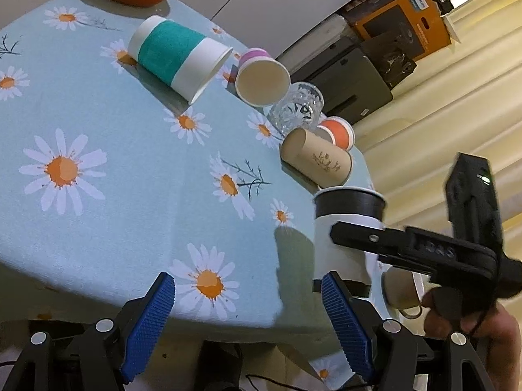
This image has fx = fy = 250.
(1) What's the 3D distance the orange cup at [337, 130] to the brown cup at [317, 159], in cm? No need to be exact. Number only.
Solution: 13
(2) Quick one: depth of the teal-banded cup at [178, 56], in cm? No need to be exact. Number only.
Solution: 19
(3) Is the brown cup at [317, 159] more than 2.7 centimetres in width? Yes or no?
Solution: yes
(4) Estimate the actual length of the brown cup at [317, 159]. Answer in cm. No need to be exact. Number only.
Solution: 11
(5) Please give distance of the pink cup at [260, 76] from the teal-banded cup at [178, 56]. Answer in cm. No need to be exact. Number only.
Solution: 14
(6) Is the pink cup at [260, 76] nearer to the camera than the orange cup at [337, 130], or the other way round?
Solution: pink cup
